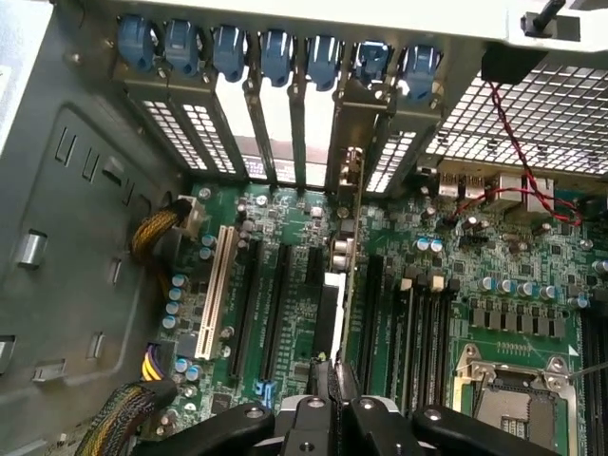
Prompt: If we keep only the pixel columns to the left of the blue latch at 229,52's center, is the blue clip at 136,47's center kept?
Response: yes

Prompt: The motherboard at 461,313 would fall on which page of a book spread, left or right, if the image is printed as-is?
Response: right

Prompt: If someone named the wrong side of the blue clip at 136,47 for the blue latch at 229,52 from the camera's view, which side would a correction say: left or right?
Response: right

